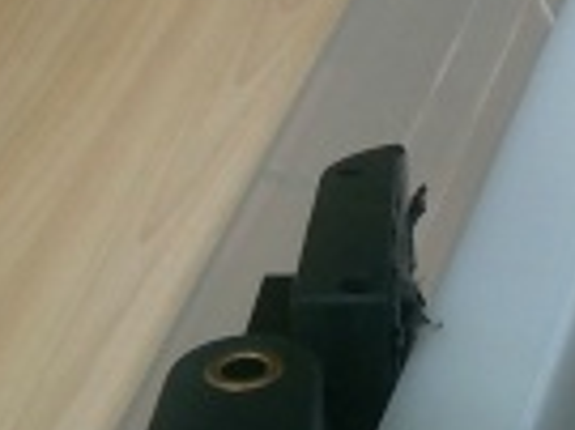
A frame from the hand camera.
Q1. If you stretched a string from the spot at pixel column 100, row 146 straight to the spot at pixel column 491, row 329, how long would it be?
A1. 31.9 cm.

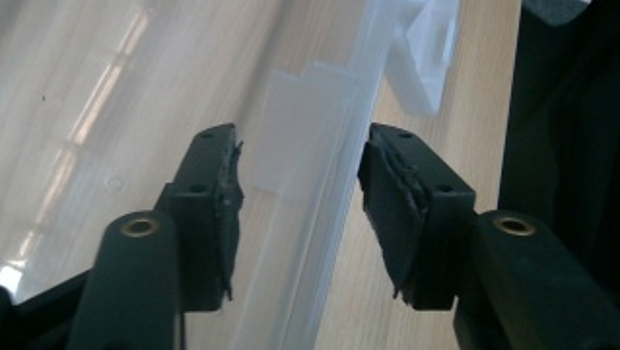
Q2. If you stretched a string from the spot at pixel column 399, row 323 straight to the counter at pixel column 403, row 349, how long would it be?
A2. 1.0 cm.

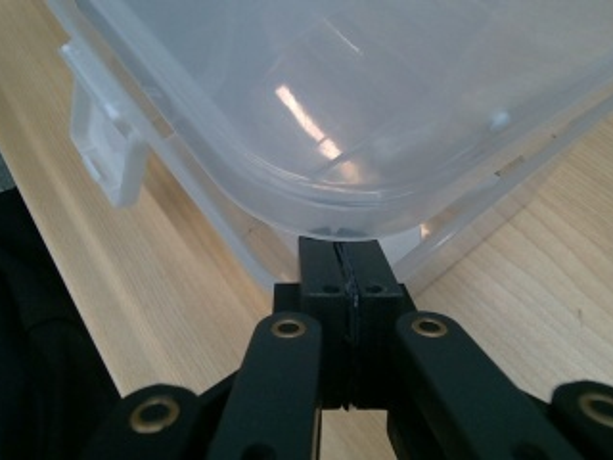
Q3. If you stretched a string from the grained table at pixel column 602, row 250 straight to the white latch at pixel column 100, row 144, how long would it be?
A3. 28.4 cm.

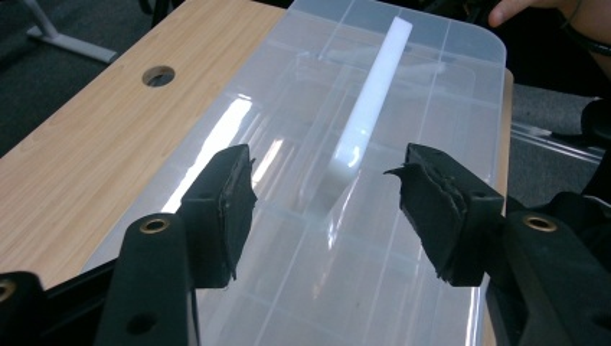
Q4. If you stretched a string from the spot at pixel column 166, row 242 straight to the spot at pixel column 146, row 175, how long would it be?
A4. 35.8 cm.

